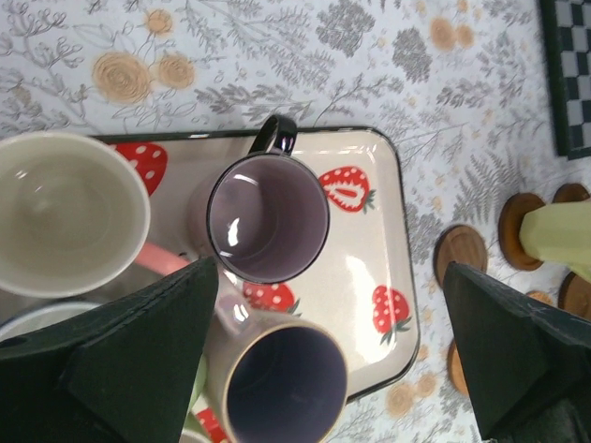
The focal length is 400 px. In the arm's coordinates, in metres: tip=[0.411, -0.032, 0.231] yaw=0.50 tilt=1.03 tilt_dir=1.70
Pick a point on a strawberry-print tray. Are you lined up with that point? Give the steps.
Strawberry-print tray: at (353, 293)
Spot straight below the gripper: (199, 257)
Offset right in the picture ~ 0.153 m
Offset up in the picture ~ -0.038 m
Picture right, in the arm's axes = (cos(yaw), sin(yaw)) = (cos(0.50), sin(0.50)) = (0.878, 0.479)
Picture up, in the arm's axes = (-sin(yaw), cos(yaw)) = (-0.479, 0.878)
Move = offset right * picture right + offset up * picture up = 0.153 * (0.878, 0.479) + (-0.038) * (-0.479, 0.878) = (0.153, 0.040) m
Target = tip + move = (0.411, -0.032) + (0.153, 0.040) = (0.564, 0.008) m
Length of the move = sqrt(0.153**2 + 0.040**2) = 0.158 m
Lined up (within 0.02 m)? 0.158 >= 0.02, so no
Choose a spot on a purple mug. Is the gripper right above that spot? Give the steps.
Purple mug: at (259, 209)
Spot straight below the gripper: (199, 257)
Offset right in the picture ~ 0.049 m
Offset up in the picture ~ 0.043 m
Picture right, in the arm's axes = (cos(yaw), sin(yaw)) = (cos(0.50), sin(0.50)) = (0.878, 0.479)
Picture up, in the arm's axes = (-sin(yaw), cos(yaw)) = (-0.479, 0.878)
Move = offset right * picture right + offset up * picture up = 0.049 * (0.878, 0.479) + 0.043 * (-0.479, 0.878) = (0.022, 0.061) m
Target = tip + move = (0.411, -0.032) + (0.022, 0.061) = (0.433, 0.029) m
Length of the move = sqrt(0.022**2 + 0.061**2) = 0.065 m
Lined up (within 0.02 m)? 0.065 >= 0.02, so no
